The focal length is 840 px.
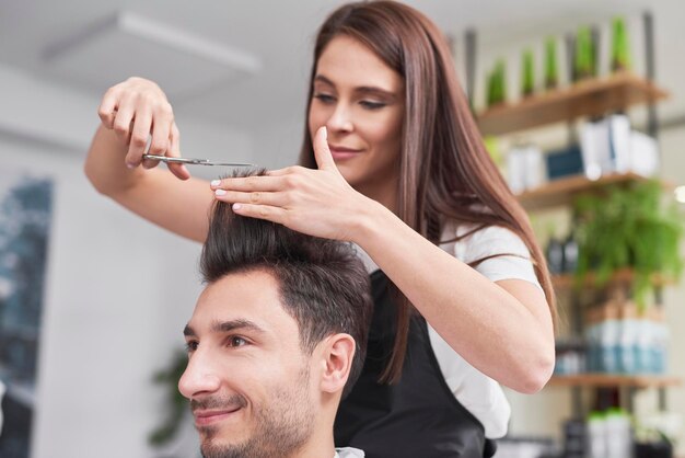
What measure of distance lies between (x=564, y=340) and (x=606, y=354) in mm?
413

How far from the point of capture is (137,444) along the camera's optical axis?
20.2 ft

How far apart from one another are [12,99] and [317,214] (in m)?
4.75

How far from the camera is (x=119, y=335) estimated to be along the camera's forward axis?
609 centimetres

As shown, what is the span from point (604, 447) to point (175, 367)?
11.0 ft

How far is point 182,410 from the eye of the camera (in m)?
6.21

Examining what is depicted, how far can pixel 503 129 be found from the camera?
5.00m

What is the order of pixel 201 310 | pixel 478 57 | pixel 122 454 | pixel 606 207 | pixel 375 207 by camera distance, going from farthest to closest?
pixel 122 454
pixel 478 57
pixel 606 207
pixel 201 310
pixel 375 207

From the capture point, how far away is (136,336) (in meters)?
6.19

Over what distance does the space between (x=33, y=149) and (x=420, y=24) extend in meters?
4.74

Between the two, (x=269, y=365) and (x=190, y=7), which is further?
(x=190, y=7)

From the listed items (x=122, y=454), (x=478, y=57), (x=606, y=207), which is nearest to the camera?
(x=606, y=207)

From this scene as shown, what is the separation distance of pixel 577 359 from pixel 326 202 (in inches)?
140

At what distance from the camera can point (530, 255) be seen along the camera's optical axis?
1.50 m

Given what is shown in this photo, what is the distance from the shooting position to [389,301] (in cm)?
161

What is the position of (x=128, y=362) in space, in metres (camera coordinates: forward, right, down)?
(6.12, -1.56, 0.97)

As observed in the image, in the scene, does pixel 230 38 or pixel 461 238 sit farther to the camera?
pixel 230 38

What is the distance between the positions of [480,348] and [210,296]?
19.0 inches

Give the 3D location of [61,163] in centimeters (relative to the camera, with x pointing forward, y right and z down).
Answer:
(596, -199, -46)

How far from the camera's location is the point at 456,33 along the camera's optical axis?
4738 millimetres

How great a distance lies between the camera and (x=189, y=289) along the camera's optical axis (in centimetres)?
657

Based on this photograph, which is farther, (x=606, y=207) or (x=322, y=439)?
(x=606, y=207)

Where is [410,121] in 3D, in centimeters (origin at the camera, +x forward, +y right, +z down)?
(156, 13, -20)
